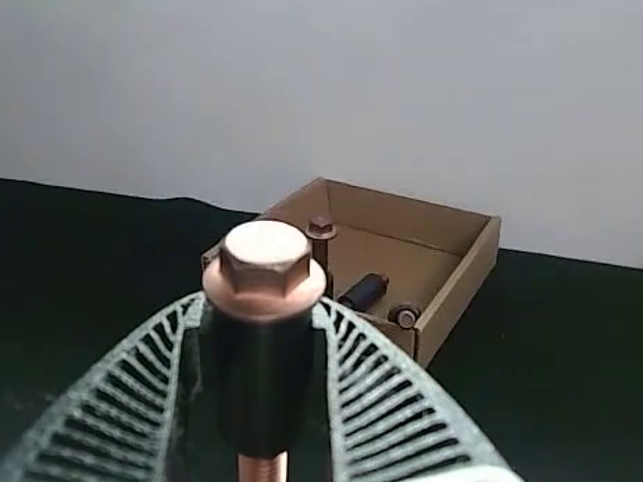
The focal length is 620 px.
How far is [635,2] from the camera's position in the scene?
40.9 cm

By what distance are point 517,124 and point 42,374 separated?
0.36 meters

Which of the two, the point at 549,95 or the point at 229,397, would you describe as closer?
the point at 229,397

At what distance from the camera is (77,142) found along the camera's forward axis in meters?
0.61

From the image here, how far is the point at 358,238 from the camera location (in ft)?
1.71

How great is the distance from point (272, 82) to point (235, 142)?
68mm

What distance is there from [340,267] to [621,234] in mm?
209

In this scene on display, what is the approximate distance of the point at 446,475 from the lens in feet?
0.28

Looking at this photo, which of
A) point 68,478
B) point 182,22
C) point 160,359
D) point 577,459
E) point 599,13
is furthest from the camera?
point 182,22

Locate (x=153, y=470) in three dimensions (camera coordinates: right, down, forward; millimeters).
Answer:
(-23, 31, 87)

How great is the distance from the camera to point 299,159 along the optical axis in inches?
21.04

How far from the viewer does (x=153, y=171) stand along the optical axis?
59.6cm

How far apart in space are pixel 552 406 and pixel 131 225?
370 mm

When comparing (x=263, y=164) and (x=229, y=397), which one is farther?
(x=263, y=164)

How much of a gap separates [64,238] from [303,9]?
277 mm

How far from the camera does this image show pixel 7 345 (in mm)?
402

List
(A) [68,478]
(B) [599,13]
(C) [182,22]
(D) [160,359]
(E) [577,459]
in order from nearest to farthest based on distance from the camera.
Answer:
(A) [68,478]
(D) [160,359]
(E) [577,459]
(B) [599,13]
(C) [182,22]

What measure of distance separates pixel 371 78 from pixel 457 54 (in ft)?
0.22

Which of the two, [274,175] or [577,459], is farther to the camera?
[274,175]

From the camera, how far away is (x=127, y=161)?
60.2cm

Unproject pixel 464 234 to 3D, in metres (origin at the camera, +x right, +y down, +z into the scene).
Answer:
(0.110, -0.006, 0.485)

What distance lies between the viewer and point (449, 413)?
0.318 feet

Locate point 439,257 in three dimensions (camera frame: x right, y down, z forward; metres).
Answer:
(0.092, 0.013, 0.493)
